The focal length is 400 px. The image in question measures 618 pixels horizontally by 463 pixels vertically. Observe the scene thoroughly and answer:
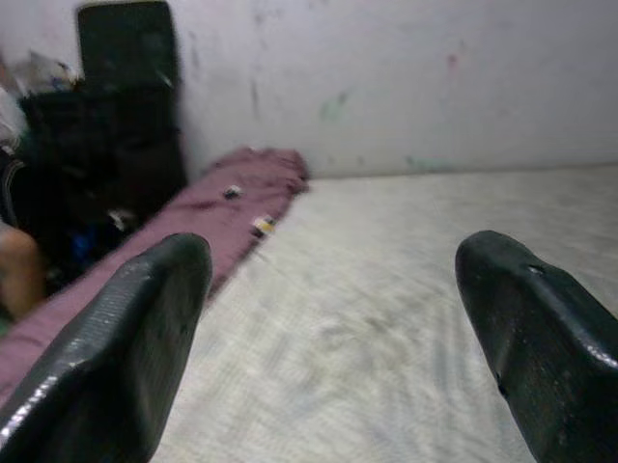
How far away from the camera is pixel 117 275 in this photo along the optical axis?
0.242 feet

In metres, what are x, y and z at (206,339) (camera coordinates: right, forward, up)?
(-0.194, 0.713, -0.198)

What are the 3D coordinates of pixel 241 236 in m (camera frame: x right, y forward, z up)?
(-0.190, 1.055, -0.018)

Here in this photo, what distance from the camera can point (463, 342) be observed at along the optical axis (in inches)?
24.40

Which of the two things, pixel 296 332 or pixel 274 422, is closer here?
pixel 274 422

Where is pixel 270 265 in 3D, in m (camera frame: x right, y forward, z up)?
(-0.099, 0.933, -0.085)

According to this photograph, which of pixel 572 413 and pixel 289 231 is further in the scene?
pixel 289 231

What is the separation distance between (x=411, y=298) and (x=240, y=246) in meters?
0.466

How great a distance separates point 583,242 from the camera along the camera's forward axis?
839mm

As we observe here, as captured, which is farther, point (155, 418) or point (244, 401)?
point (244, 401)

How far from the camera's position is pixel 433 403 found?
1.727 ft

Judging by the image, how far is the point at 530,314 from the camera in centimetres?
7.1

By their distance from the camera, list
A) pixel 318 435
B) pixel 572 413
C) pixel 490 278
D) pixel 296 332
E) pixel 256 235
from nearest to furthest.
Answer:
pixel 572 413, pixel 490 278, pixel 318 435, pixel 296 332, pixel 256 235

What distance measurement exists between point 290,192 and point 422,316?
734 millimetres

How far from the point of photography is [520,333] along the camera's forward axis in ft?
0.244

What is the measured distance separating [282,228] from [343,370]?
582 millimetres

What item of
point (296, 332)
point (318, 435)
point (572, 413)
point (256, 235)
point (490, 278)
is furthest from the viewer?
point (256, 235)

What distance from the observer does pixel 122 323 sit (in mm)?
62

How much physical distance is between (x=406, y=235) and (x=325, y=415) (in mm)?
543

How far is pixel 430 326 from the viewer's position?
2.184 ft

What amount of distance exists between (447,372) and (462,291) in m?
0.530

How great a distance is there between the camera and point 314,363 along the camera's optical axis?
2.044 feet

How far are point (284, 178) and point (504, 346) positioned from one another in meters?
1.286
